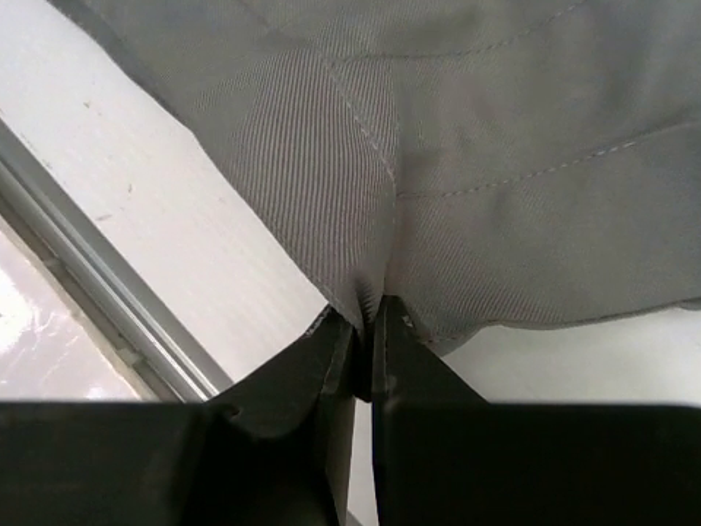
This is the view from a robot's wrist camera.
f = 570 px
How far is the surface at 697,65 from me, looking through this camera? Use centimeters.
15.1 centimeters.
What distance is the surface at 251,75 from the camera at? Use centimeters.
19.0 centimeters.
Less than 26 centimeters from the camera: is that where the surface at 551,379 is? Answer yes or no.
Yes.
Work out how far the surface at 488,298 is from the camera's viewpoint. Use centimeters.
17.0 centimeters.
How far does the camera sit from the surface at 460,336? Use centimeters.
17.9 centimeters.
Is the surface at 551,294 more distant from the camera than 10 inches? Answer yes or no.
No.
